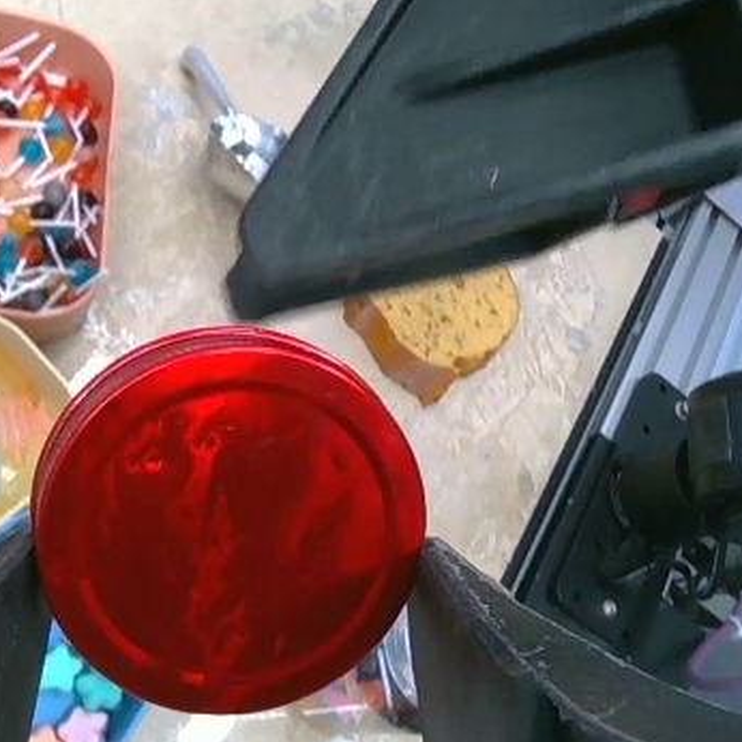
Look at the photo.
### Tapping the red lid on its right edge sends it which way, toward the centre or away from the centre of the image?
Away from the centre.

### The pink tray near (78, 56) would fall on which page of a book spread, left or right, if the image is printed mirrored?
Right.

